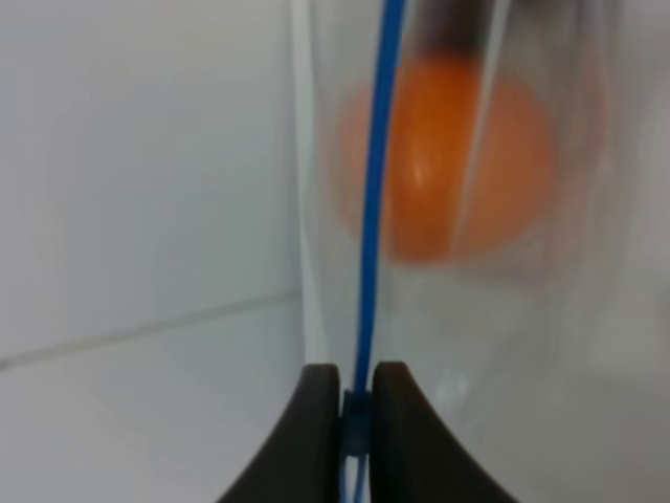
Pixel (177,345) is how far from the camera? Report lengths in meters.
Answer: 0.487
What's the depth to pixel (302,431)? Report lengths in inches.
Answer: 3.7
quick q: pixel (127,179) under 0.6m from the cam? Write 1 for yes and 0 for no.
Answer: 1
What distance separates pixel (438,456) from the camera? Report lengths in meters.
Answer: 0.088
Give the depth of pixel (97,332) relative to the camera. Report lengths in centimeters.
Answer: 43.9
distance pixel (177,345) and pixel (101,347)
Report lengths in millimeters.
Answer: 54
